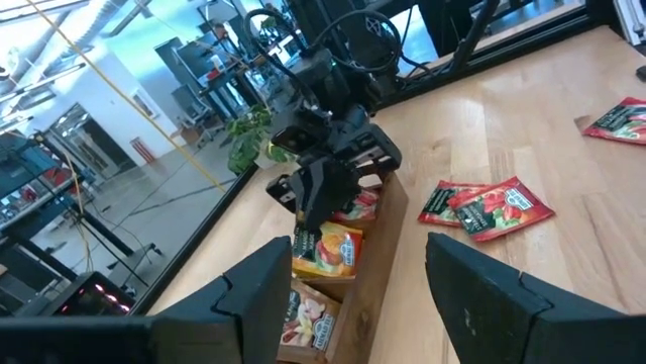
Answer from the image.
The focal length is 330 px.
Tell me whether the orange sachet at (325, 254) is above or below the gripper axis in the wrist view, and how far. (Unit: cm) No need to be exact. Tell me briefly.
Jog 13 cm down.

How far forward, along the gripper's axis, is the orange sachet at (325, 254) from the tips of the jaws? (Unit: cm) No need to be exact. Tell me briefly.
20 cm forward.

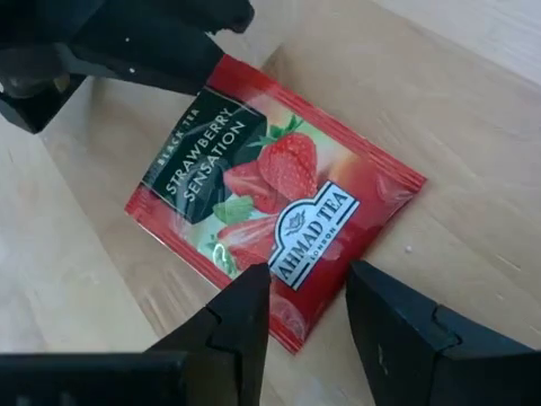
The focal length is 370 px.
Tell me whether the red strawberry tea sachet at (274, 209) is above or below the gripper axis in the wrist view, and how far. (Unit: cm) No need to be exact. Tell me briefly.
Jog 2 cm up.

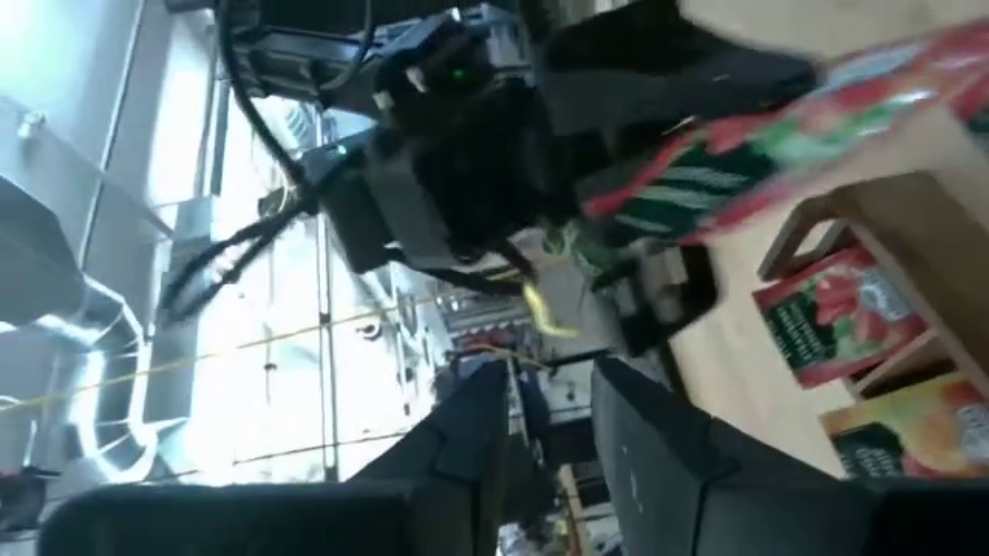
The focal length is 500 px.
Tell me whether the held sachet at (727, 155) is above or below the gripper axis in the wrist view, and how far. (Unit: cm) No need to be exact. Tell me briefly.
Jog 4 cm up.

